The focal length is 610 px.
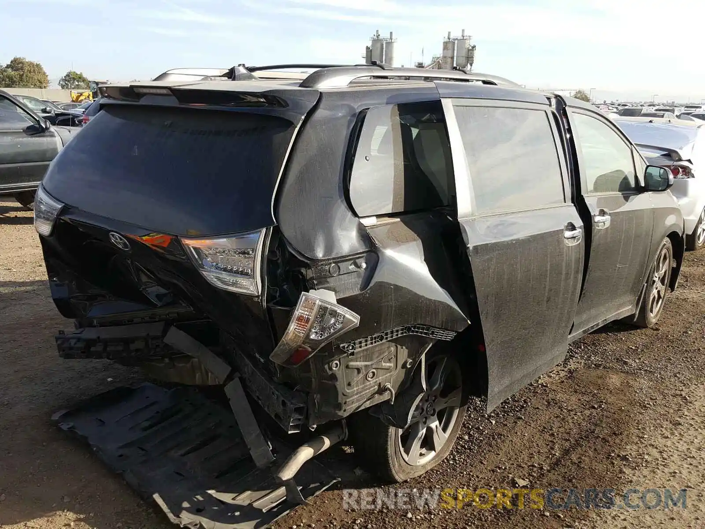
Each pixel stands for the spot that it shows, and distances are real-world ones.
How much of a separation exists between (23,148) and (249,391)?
7.67 meters

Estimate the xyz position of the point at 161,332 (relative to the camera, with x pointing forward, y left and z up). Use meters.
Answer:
(2.84, 0.89, -0.32)

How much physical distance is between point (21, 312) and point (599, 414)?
4.66 meters

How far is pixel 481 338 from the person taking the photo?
2928mm

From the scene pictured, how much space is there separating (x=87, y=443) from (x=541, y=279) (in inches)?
102

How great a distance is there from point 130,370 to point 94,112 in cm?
179

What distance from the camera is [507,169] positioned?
10.6 ft

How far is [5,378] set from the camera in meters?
4.06

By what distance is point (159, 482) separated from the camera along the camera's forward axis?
2.92 meters

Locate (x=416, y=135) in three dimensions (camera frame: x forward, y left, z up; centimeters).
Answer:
(282, -30, 60)

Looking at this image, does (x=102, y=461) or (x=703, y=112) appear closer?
(x=102, y=461)

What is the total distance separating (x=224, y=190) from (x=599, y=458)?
259 centimetres

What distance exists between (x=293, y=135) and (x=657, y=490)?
8.57ft

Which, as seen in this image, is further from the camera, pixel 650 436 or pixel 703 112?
pixel 703 112

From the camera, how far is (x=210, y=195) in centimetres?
240

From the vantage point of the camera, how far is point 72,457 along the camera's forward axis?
3238 mm

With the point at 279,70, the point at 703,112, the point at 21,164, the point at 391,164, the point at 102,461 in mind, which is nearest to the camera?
the point at 391,164

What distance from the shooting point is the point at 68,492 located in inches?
116

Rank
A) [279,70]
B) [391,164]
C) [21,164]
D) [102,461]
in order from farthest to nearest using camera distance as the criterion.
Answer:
[21,164]
[279,70]
[102,461]
[391,164]

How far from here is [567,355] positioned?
4926 mm

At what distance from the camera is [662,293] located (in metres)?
5.62

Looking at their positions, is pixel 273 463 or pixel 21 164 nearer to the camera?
pixel 273 463

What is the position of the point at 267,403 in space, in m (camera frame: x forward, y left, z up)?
(2.53, 0.36, -0.58)
